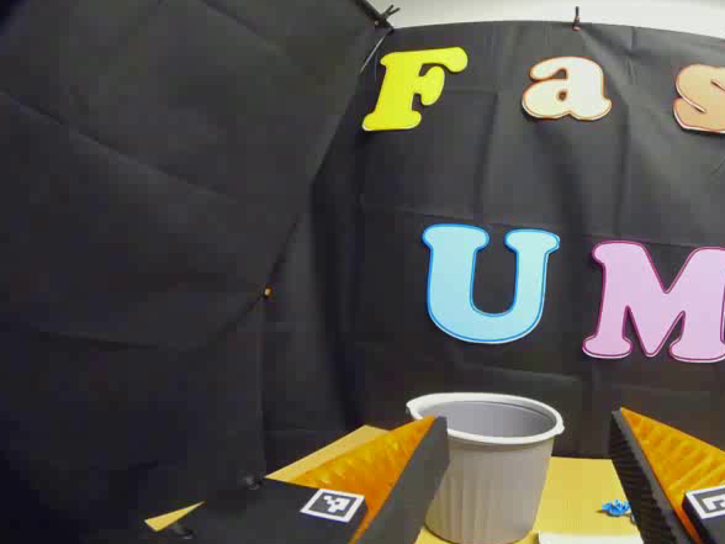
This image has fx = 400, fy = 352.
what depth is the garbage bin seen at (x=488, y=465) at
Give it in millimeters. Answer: 445 mm
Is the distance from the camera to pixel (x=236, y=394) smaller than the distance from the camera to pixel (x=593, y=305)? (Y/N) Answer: N
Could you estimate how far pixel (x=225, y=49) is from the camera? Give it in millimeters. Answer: 711 mm
